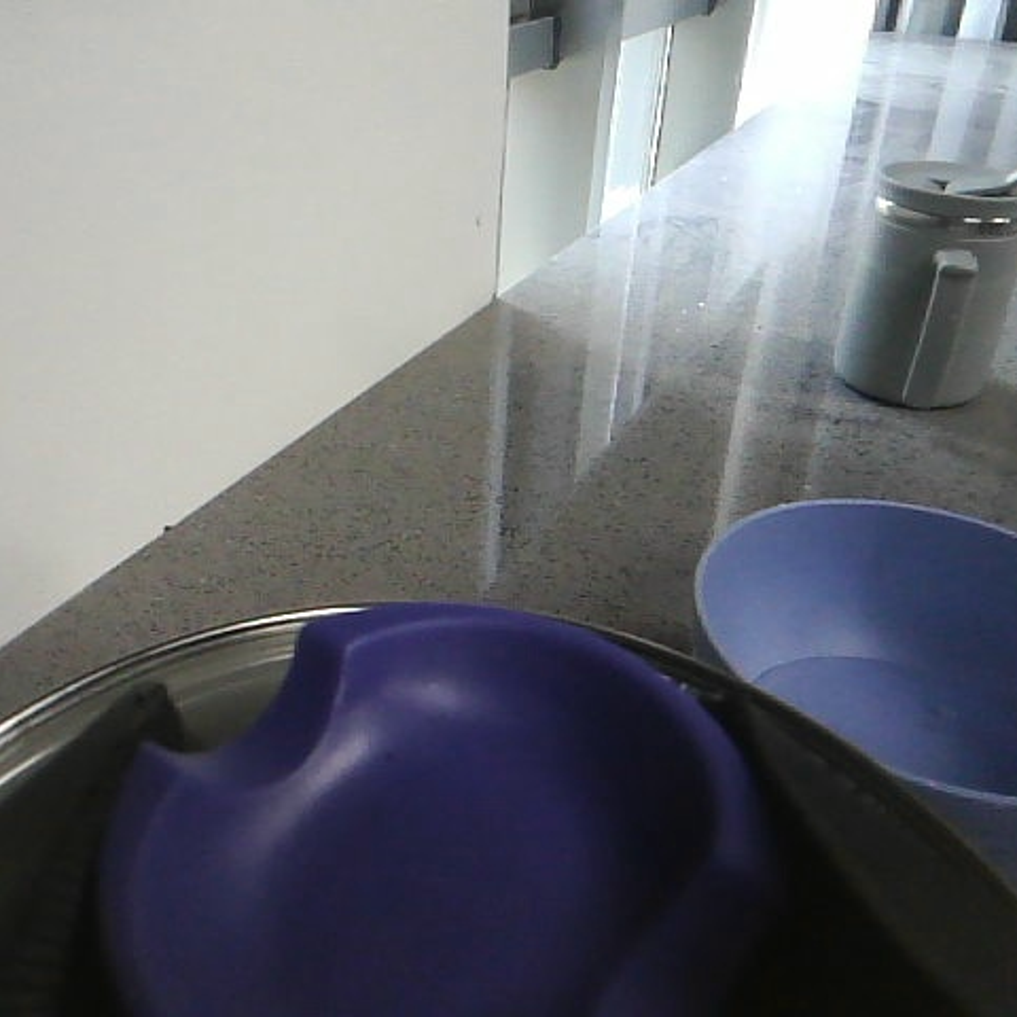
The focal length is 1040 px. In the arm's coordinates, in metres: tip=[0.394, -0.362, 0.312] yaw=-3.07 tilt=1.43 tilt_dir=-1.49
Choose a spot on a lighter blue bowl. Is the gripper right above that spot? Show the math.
Lighter blue bowl: pixel (943, 640)
Going straight down, the gripper lands at: (436, 762)
Error right in the image ~ 0.194 m
Error up in the image ~ 0.232 m
Image right, in the arm's axes = (cos(yaw), sin(yaw)) = (cos(-3.07), sin(-3.07)) = (-0.997, -0.072)
Image up, in the arm's axes = (-sin(yaw), cos(yaw)) = (0.072, -0.997)
Move = error right * image right + error up * image up = 0.194 * (-0.997, -0.072) + 0.232 * (0.072, -0.997) = (-0.177, -0.245) m
Goal = tip + move = (0.394, -0.362) + (-0.177, -0.245) = (0.217, -0.607) m
Length of the move = sqrt((-0.177)**2 + (-0.245)**2) = 0.302 m
Lined up (within 0.02 m)? 0.302 >= 0.02, so no
